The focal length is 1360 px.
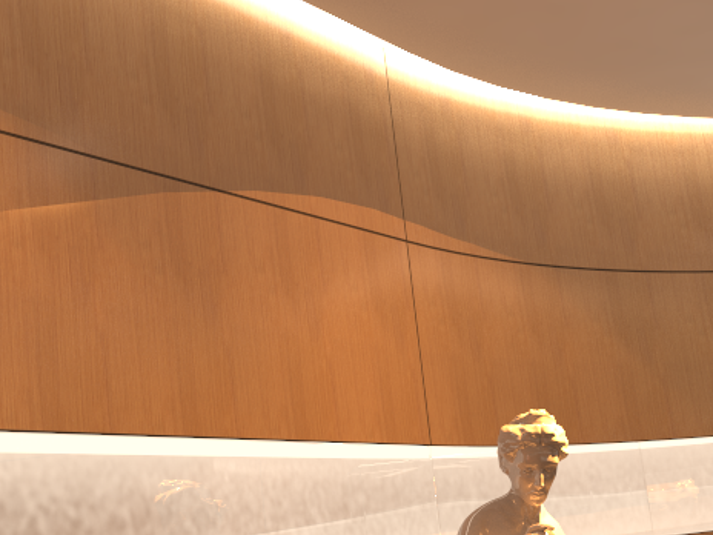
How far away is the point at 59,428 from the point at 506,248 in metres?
2.50

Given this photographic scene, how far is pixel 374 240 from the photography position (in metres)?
4.79

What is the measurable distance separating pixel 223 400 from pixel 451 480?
1.23 m

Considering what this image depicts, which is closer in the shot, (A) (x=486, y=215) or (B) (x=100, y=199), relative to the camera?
(B) (x=100, y=199)

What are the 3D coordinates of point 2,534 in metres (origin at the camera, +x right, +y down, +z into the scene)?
(-0.80, 0.61, 3.20)

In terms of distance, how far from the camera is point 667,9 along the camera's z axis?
4.93 meters

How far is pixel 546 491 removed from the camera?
393 cm

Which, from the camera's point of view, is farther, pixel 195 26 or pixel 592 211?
pixel 592 211

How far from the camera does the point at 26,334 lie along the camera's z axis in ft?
11.1

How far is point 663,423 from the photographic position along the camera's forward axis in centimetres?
578

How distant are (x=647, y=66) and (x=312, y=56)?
5.07 feet

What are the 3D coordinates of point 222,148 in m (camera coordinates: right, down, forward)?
(-0.41, -0.36, 4.19)

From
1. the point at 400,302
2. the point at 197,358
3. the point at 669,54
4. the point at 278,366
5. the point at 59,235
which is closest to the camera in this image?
the point at 59,235

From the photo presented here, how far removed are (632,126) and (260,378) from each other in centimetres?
274

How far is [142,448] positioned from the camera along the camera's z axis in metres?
3.63

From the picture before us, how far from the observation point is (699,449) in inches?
230

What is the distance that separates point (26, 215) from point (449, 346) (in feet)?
6.56

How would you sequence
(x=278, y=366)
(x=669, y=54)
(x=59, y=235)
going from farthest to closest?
1. (x=669, y=54)
2. (x=278, y=366)
3. (x=59, y=235)

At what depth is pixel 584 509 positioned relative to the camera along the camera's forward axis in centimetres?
541

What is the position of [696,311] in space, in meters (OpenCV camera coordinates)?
(1.53, 0.20, 6.03)

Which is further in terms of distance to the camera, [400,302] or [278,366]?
[400,302]

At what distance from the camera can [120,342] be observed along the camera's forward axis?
3646 millimetres

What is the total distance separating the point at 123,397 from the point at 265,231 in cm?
86
